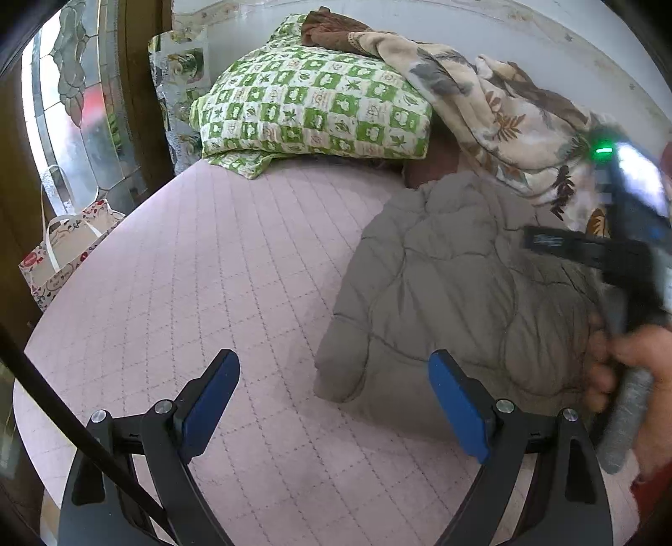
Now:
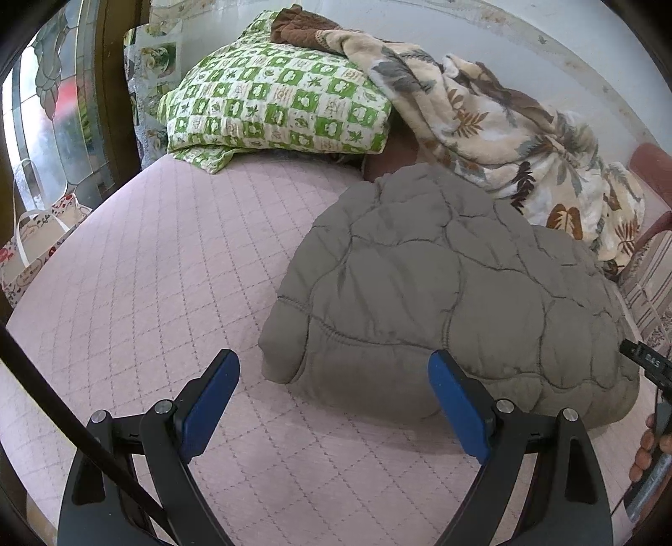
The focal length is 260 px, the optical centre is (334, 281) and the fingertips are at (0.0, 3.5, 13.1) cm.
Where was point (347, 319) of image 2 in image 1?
[408, 339]
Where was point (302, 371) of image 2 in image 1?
[359, 391]
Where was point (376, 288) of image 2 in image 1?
[436, 306]
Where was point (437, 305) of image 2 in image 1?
[495, 323]
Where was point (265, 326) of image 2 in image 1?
[322, 344]
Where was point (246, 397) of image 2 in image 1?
[294, 414]
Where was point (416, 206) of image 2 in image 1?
[465, 218]
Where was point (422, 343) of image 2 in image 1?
[481, 362]
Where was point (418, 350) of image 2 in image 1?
[478, 369]
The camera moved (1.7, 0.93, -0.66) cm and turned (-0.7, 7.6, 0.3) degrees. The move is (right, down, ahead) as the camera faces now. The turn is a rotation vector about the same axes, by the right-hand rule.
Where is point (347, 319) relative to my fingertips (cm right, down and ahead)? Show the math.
Same point in image 1: (408, 339)
Lens distortion: too large to triangulate
Depth ≈ 15.9 cm
Right of the camera = (x − centre x) × depth ÷ focal length = (347 − 334) × 15.9 ÷ 260 = 0.8 cm
Down from the camera = (y − centre y) × depth ÷ focal length = (319 − 281) × 15.9 ÷ 260 = 2.3 cm
From the fingertips = (right, down, depth) − fingertips = (0.8, 2.3, 15.9) − (0.0, 3.5, 13.1) = (0.8, -1.2, 2.8) cm
Would closing now pinch that exact spot? no
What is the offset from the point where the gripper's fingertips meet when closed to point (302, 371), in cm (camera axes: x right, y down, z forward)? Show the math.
Same point in image 1: (359, 391)
Lens distortion: too large to triangulate
Depth ≈ 16.6 cm
Right of the camera ≈ -2.2 cm
Down from the camera ≈ 6.0 cm
From the fingertips = (right, down, depth) − fingertips = (-2.2, 6.0, 16.6) − (0.0, 3.5, 13.1) = (-2.2, 2.5, 3.5) cm
Would closing now pinch that exact spot? no
